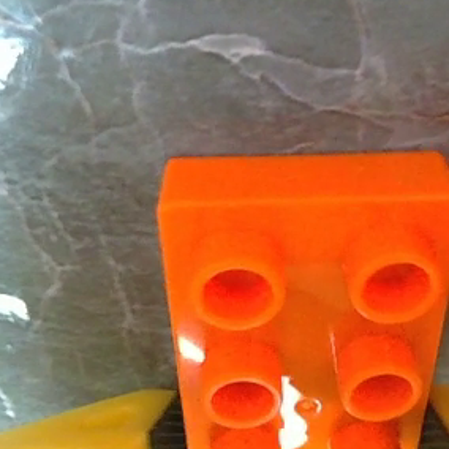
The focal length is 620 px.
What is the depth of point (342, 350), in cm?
7.3
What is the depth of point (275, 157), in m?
0.070
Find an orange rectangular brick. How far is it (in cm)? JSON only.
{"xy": [309, 261], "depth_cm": 6.6}
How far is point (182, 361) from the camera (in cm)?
7.3
